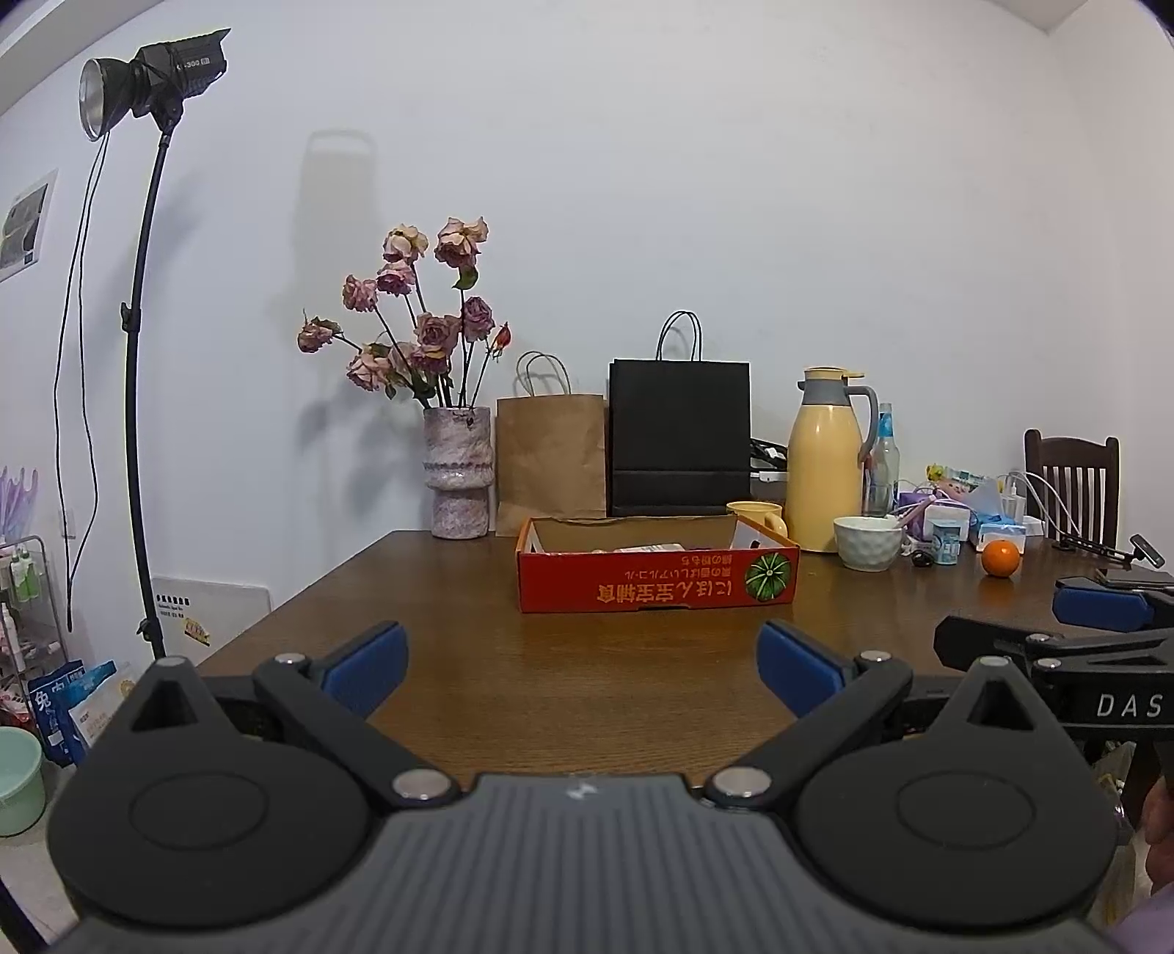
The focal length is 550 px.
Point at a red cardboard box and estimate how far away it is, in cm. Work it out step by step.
Pixel: (731, 561)
Edge pixels: (517, 566), (798, 560)
Apparent size = √((798 − 517)² + (566 − 560)²) = 281 px
Real size ≈ 32.3 cm
Depth = focal length × real size / apparent size = 550 × 32.3 / 281 = 63.2 cm
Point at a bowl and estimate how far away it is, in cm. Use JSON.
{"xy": [866, 541], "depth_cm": 71.7}
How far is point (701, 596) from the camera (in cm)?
60.4
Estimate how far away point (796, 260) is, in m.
1.027
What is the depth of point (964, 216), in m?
1.008
